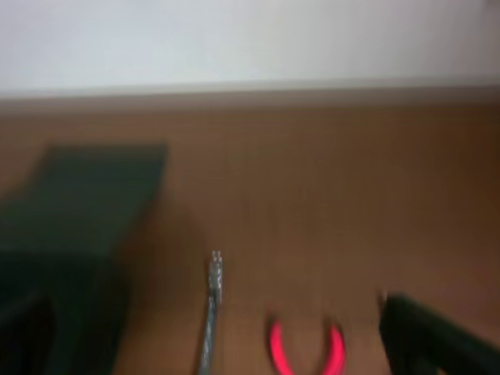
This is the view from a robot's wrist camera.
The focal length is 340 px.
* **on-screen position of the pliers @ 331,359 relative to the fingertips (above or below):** Below
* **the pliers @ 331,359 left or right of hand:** Right
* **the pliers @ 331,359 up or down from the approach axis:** Down
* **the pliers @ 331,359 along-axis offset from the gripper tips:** 13.2 centimeters
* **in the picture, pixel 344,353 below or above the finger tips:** Below
